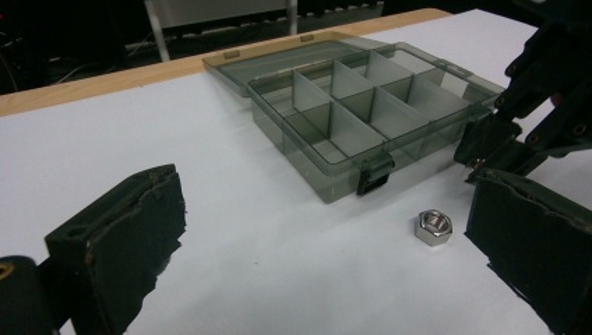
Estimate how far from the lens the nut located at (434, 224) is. 0.199 meters
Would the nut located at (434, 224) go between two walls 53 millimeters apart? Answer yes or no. Yes
